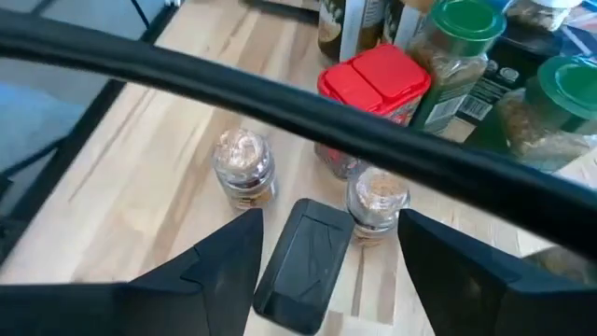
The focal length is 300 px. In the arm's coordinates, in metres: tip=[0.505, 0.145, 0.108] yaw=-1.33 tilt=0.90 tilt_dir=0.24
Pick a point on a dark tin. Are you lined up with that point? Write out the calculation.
Dark tin: at (306, 254)
Spot straight below the gripper: (327, 247)
Gap right in the picture ≈ -0.010 m
Gap up in the picture ≈ -0.003 m
Picture right, in the arm's axes = (cos(yaw), sin(yaw)) = (cos(-1.33), sin(-1.33)) = (0.238, -0.971)
Picture up, in the arm's axes = (-sin(yaw), cos(yaw)) = (0.971, 0.238)
Move = gap right · picture right + gap up · picture up = -0.010 · (0.238, -0.971) + (-0.003) · (0.971, 0.238) = (-0.005, 0.009) m
Goal = tip + move = (0.505, 0.145) + (-0.005, 0.009) = (0.500, 0.154) m
Length of the move = √((-0.005)² + 0.009²) = 0.010 m
Lined up (within 0.02 m)? 0.010 < 0.02, so yes
